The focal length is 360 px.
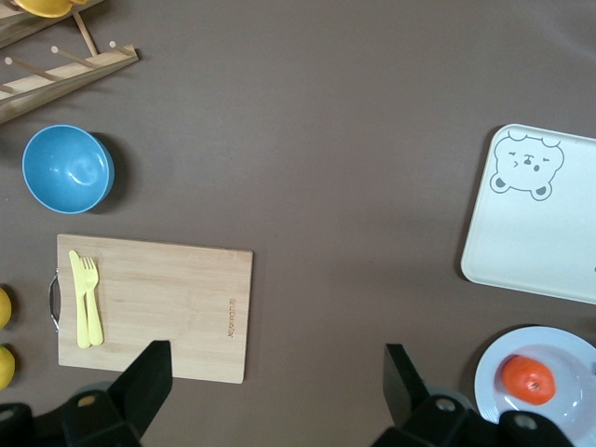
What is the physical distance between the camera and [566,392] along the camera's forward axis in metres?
0.637

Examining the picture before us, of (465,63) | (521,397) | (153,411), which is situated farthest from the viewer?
(521,397)

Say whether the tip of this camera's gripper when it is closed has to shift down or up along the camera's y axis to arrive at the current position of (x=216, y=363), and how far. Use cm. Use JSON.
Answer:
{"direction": "down", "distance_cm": 17.7}

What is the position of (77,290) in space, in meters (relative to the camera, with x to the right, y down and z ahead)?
(-0.380, 0.107, 0.610)

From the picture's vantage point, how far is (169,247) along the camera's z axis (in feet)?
1.972

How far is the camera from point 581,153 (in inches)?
22.71

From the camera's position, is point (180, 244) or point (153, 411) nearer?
point (153, 411)

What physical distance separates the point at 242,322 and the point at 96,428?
0.539m

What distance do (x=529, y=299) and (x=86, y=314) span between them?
2.513ft

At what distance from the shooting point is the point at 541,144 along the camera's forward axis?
57.6 centimetres

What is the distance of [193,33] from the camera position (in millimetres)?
564

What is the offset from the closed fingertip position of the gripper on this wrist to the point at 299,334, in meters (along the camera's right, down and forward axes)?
(0.008, 0.126, 0.468)

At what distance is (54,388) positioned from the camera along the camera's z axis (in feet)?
2.148

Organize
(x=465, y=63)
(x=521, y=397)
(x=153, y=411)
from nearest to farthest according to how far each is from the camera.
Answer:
(x=153, y=411) → (x=465, y=63) → (x=521, y=397)

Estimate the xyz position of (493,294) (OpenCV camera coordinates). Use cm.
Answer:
(33.2, 11.6, 61.9)

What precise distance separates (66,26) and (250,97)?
310mm

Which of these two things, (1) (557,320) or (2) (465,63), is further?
(1) (557,320)

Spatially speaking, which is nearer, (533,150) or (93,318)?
(533,150)

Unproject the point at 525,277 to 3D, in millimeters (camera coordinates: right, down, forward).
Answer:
(381, 84, 607)

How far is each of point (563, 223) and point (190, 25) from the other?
0.684m

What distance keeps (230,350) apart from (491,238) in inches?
18.99

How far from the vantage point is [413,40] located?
0.562m

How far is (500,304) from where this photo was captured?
622 millimetres

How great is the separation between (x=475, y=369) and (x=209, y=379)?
1.558ft

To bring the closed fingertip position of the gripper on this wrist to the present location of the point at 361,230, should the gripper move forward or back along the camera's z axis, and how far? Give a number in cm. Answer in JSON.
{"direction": "forward", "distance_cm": 44.1}

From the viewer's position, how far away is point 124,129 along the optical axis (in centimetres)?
58.8

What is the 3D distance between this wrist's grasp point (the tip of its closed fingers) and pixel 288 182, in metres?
0.452
